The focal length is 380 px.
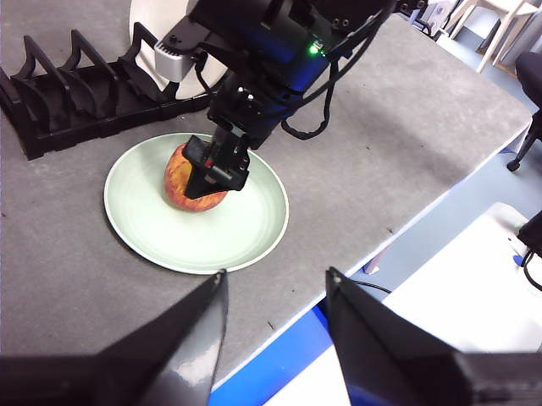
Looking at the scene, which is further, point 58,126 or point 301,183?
point 301,183

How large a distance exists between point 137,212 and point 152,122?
153mm

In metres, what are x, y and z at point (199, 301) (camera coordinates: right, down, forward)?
(-0.021, 0.026, 0.103)

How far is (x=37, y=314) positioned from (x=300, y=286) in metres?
0.246

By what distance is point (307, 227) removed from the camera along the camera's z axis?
18.66 inches

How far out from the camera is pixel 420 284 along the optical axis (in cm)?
47.4

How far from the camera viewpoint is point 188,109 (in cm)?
53.7

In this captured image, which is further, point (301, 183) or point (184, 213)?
point (301, 183)

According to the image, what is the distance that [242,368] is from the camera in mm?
354

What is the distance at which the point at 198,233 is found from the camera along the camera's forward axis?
0.418m

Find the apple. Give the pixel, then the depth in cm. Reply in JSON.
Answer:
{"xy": [179, 169], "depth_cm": 38.9}

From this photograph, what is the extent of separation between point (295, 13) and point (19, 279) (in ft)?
1.055

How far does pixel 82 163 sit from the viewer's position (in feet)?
1.440

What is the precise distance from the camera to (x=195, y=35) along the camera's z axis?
0.301 m

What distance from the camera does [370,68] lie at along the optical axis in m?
0.779

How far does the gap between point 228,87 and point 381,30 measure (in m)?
0.727

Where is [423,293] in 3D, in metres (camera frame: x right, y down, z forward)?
(0.177, 0.110, 0.466)

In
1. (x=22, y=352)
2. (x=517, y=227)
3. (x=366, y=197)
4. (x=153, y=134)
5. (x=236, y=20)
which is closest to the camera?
(x=236, y=20)
